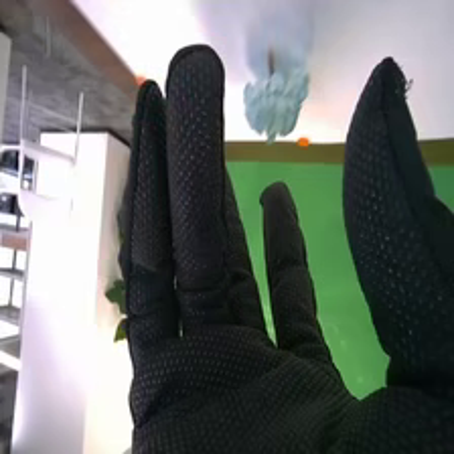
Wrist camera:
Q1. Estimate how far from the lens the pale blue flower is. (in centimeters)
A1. 14.6 cm.

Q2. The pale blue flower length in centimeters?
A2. 3.7 cm.

